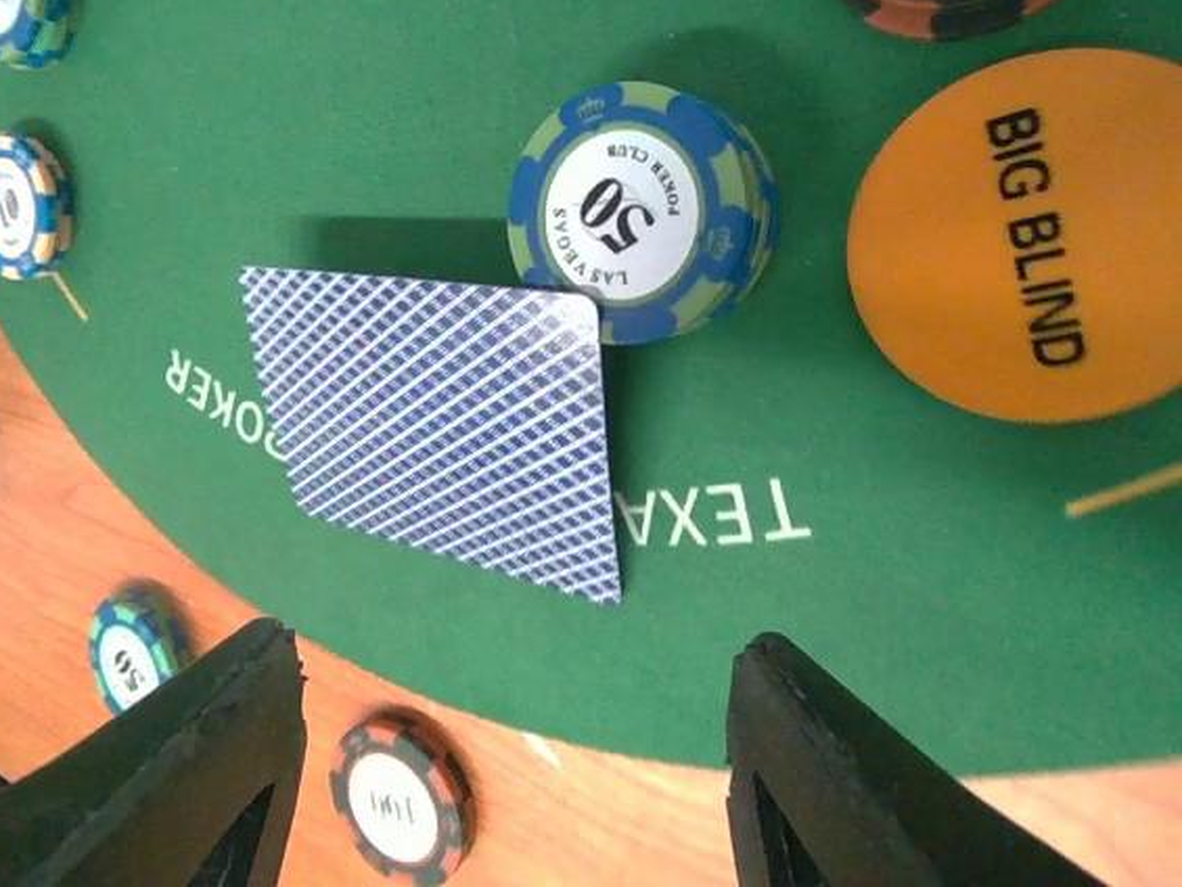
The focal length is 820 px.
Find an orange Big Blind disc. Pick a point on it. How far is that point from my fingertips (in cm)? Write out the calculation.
Where the fingertips would meet: at (522, 674), depth ≈ 9.5 cm
Orange Big Blind disc: at (1005, 239), depth ≈ 11.0 cm
Ahead = object depth - fingertip depth = 11.0 - 9.5 = 1.5 cm
Right of the fingertips ≈ 6.6 cm
Down from the fingertips ≈ -5.3 cm
Distance = √(ahead² + right² + down²) = √(1.5² + 6.6² + (-5.3)²) = 8.6 cm
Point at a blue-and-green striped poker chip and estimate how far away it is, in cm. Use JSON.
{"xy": [639, 210], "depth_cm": 12.3}
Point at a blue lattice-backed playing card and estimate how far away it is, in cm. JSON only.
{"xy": [440, 427], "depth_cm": 15.6}
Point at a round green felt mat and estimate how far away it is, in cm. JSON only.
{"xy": [369, 72], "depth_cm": 16.8}
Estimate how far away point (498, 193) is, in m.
0.156
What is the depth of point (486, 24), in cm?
15.2
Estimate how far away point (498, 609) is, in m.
0.170
